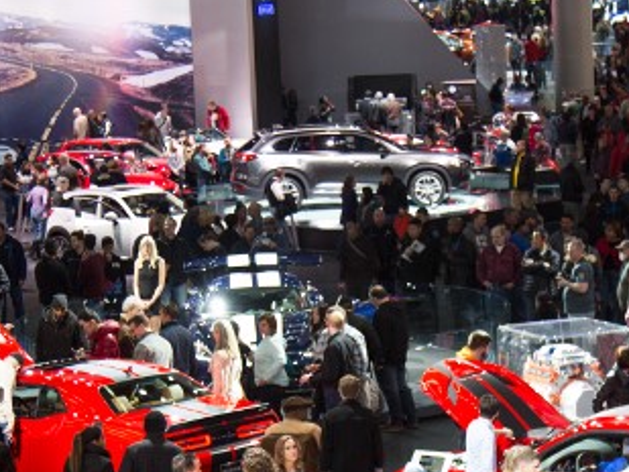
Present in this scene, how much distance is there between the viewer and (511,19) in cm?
7368

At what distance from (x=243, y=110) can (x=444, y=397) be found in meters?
29.2

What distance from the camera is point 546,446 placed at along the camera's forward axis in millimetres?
14016

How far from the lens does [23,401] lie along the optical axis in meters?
16.6

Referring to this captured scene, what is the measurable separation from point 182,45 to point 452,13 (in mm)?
30751

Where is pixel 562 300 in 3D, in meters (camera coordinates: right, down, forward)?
(2.54, 0.66, 20.55)

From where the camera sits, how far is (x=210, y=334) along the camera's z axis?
1938 cm

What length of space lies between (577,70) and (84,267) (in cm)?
2538

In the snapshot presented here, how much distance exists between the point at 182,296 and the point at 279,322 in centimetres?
306

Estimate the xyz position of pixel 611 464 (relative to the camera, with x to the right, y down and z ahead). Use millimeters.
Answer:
(2043, 1574, 13780)

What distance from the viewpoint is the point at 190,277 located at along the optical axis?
21.1 metres

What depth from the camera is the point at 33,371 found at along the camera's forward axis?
16.8 meters

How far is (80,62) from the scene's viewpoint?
4598 cm

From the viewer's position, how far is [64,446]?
53.1 feet

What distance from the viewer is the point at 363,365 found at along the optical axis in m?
16.7

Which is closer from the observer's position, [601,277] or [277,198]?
[601,277]

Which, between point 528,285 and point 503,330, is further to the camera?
point 528,285

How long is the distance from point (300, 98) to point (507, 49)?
10413 mm

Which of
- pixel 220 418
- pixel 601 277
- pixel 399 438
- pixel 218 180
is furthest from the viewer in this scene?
pixel 218 180

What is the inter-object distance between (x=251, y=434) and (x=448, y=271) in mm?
7712

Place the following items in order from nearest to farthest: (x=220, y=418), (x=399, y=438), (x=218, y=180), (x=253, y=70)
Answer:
(x=220, y=418)
(x=399, y=438)
(x=218, y=180)
(x=253, y=70)

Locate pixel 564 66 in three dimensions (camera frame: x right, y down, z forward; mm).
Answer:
(5704, -3871, 45803)

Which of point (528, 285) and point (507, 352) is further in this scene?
point (528, 285)
